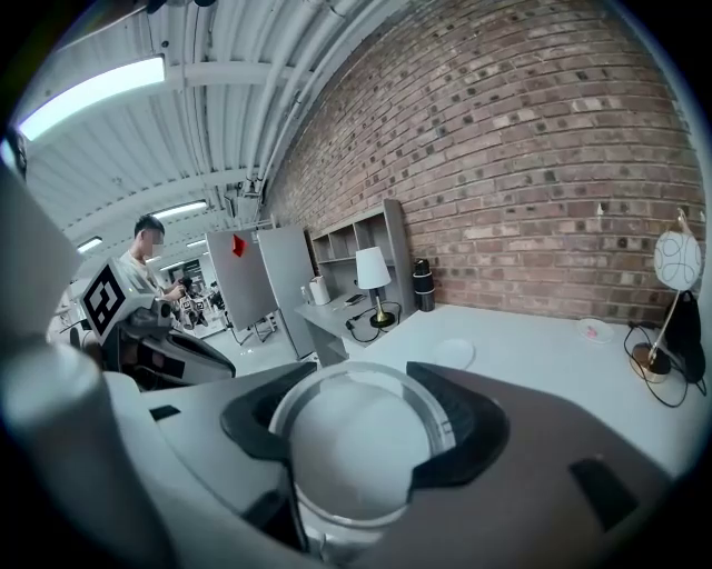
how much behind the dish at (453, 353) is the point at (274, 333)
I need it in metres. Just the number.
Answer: 2.3
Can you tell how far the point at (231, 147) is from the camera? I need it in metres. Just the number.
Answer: 1.7
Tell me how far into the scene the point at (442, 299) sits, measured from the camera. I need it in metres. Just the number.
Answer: 0.8
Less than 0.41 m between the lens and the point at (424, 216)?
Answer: No.
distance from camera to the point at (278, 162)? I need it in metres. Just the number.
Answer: 2.1
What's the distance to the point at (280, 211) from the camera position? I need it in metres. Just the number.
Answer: 2.6
